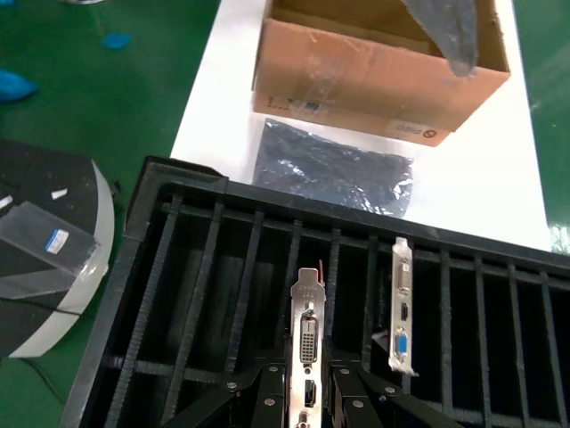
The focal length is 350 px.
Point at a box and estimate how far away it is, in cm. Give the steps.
Location: (351, 64)
Edge pixels: (256, 73), (508, 73)
Apparent span = 508 − 256 = 252 px
True span ≈ 31.3 cm
Distance from the camera = focal length × true span ÷ apparent span = 350 × 31.3 ÷ 252 = 43.5 cm
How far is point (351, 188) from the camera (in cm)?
50.4
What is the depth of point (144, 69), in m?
1.323
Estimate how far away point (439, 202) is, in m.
0.534
